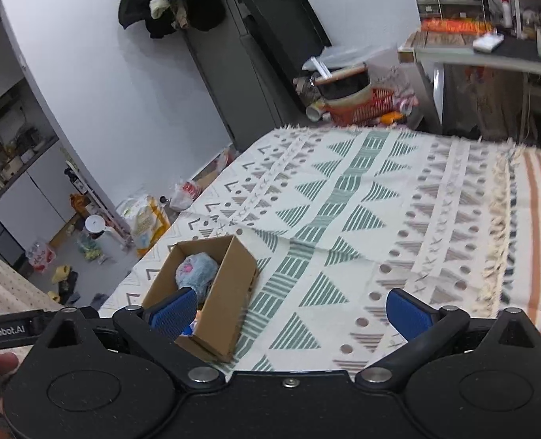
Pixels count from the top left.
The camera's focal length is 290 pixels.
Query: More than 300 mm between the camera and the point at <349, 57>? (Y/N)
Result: Y
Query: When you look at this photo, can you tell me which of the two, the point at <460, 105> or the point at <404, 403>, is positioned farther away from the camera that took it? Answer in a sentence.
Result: Comparing the point at <404, 403> and the point at <460, 105>, the more distant object is the point at <460, 105>.
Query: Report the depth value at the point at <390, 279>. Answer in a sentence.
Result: Along the camera's viewing axis, the point at <390, 279> is 415 mm out.
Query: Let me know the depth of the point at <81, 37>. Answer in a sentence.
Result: The point at <81, 37> has a depth from the camera of 1071 mm.
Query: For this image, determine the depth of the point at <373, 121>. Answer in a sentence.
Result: Looking through the camera, the point at <373, 121> is about 782 mm away.
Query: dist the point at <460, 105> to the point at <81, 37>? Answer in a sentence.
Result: The estimated distance from the point at <81, 37> to the point at <460, 105> is 1774 mm.
